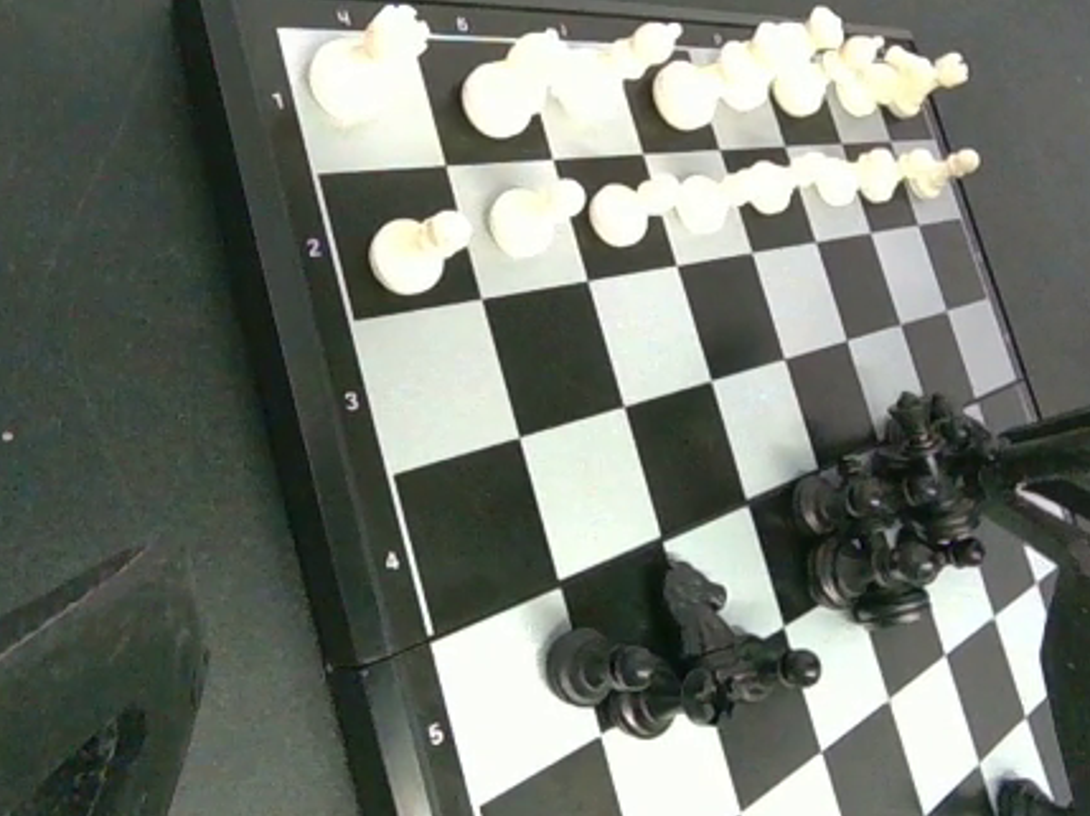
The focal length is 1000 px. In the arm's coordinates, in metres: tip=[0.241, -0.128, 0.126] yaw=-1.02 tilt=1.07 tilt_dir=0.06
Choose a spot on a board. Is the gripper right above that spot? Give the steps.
Board: at (506, 441)
Where the gripper would land: (200, 656)
Gap right in the picture ≈ 0.052 m
Gap up in the picture ≈ 0.046 m
Picture right, in the arm's axes = (cos(yaw), sin(yaw)) = (cos(-1.02), sin(-1.02)) = (0.523, -0.852)
Picture up, in the arm's axes = (-sin(yaw), cos(yaw)) = (0.852, 0.523)
Move = gap right × picture right + gap up × picture up = 0.052 × (0.523, -0.852) + 0.046 × (0.852, 0.523) = (0.066, -0.020) m
Target = tip + move = (0.241, -0.128) + (0.066, -0.020) = (0.307, -0.148) m
Distance to move = √(0.066² + (-0.020)²) = 0.069 m
Lined up (within 0.02 m)? 0.069 ≥ 0.02, so no
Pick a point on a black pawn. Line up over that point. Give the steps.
Black pawn: at (585, 669)
Where the gripper would land: (200, 656)
Gap right in the picture ≈ 0.069 m
Gap up in the picture ≈ 0.000 m
Picture right, in the arm's axes = (cos(yaw), sin(yaw)) = (cos(-1.02), sin(-1.02)) = (0.523, -0.852)
Picture up, in the arm's axes = (-sin(yaw), cos(yaw)) = (0.852, 0.523)
Move = gap right × picture right + gap up × picture up = 0.069 × (0.523, -0.852) + 0.000 × (0.852, 0.523) = (0.036, -0.059) m
Target = tip + move = (0.241, -0.128) + (0.036, -0.059) = (0.277, -0.187) m
Distance to move = √(0.036² + (-0.059)²) = 0.069 m
Lined up to begin with (within 0.02 m)? 0.069 ≥ 0.02, so no
